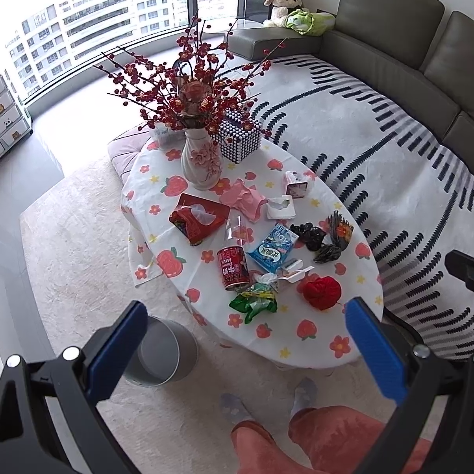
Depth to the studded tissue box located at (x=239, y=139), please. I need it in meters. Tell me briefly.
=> The range from the camera to the studded tissue box located at (x=239, y=139) is 0.660 meters.
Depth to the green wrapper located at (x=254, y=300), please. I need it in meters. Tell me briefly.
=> The range from the camera to the green wrapper located at (x=254, y=300) is 0.510 meters.
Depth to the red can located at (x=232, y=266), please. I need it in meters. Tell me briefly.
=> The range from the camera to the red can located at (x=232, y=266) is 0.533 meters.
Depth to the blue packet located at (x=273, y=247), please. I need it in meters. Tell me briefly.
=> The range from the camera to the blue packet located at (x=273, y=247) is 0.581 meters.
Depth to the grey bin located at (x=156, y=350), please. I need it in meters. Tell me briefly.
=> The range from the camera to the grey bin located at (x=156, y=350) is 0.798 meters.
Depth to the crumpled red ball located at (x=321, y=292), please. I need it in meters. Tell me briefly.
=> The range from the camera to the crumpled red ball located at (x=321, y=292) is 0.516 meters.
